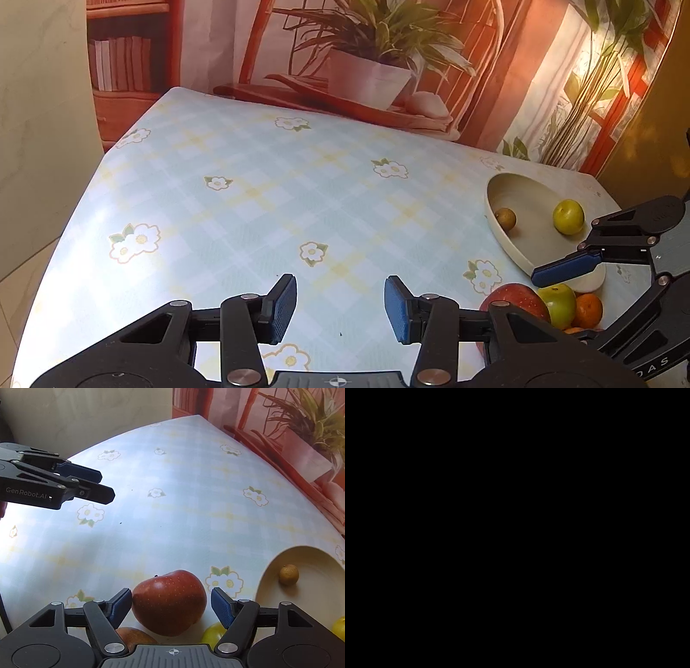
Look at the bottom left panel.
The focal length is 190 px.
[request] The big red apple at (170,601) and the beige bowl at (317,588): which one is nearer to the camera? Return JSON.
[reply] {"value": "big red apple"}
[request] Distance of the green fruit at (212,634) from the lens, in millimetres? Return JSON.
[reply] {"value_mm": 140}
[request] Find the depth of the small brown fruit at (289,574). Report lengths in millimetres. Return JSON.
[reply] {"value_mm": 195}
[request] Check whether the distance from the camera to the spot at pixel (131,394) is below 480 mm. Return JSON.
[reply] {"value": false}
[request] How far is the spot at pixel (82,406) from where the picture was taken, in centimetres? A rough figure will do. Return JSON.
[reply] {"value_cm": 78}
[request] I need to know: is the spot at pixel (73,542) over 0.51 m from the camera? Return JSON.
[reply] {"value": false}
